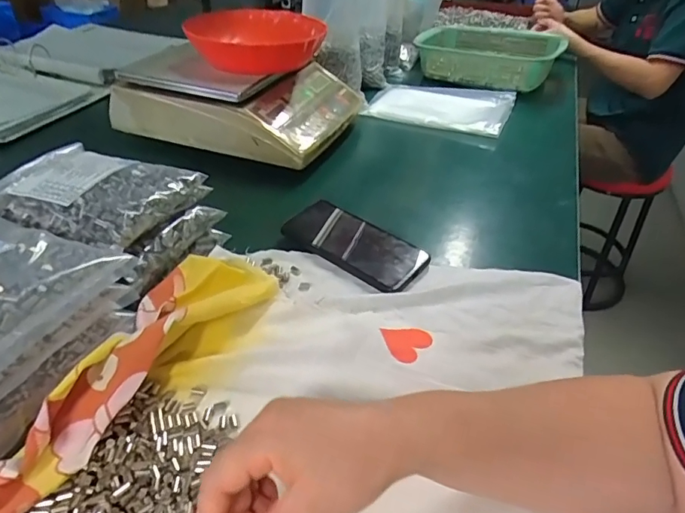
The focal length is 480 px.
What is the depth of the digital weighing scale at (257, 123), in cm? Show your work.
Opposite edges: (111, 126), (363, 102)
Physical size parallel to the image plane ≈ 41.7 cm
Size in pixels = √((363 - 111)² + (126 - 102)²) = 253 px
Depth = focal length · physical size / size in pixels = 480 · 41.7 / 253 = 79.1 cm
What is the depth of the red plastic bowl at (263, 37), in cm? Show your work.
Opposite edges: (183, 31), (327, 31)
Physical size parallel to the image plane ≈ 22.1 cm
Size in pixels = 327 - 183 = 144 px
Depth = focal length · physical size / size in pixels = 480 · 22.1 / 144 = 73.7 cm
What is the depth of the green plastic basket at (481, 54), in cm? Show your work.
Opposite edges: (413, 40), (563, 53)
Physical size parallel to the image plane ≈ 32.9 cm
Size in pixels = √((563 - 413)² + (53 - 40)²) = 151 px
Depth = focal length · physical size / size in pixels = 480 · 32.9 / 151 = 104.6 cm
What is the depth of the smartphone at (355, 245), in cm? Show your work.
Opposite edges: (297, 213), (415, 278)
Physical size parallel to the image plane ≈ 15.2 cm
Size in pixels = √((415 - 297)² + (278 - 213)²) = 135 px
Depth = focal length · physical size / size in pixels = 480 · 15.2 / 135 = 54.0 cm
